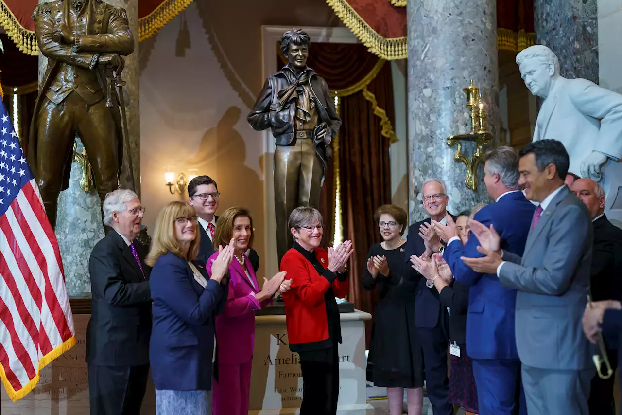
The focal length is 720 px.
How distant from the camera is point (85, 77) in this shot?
16.0ft

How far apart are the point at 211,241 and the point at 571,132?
232cm

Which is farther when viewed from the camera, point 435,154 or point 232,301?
point 435,154

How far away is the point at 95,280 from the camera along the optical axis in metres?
3.76

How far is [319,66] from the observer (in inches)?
380

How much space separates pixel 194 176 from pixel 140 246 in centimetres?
527

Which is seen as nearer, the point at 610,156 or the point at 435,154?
the point at 610,156

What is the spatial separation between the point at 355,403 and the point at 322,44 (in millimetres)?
5746

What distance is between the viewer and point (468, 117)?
19.8ft

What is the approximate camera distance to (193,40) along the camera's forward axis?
949cm

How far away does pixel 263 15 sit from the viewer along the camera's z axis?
963 centimetres

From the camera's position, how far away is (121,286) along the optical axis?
12.2ft

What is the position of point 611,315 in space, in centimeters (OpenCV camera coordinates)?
(111, 40, 266)

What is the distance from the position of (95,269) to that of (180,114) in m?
5.85

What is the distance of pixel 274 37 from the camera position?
9562 mm

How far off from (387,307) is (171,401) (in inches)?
74.0

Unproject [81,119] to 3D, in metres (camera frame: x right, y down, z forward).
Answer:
(-1.55, -0.59, 4.86)

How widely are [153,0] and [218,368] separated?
4.93m

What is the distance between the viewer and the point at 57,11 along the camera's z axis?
496cm

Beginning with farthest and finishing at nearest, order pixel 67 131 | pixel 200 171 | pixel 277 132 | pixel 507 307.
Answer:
1. pixel 200 171
2. pixel 277 132
3. pixel 67 131
4. pixel 507 307

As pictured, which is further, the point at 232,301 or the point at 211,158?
the point at 211,158

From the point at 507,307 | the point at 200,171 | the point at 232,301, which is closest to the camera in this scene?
the point at 507,307

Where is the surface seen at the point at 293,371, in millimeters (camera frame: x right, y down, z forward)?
(-126, 1199, 5254)
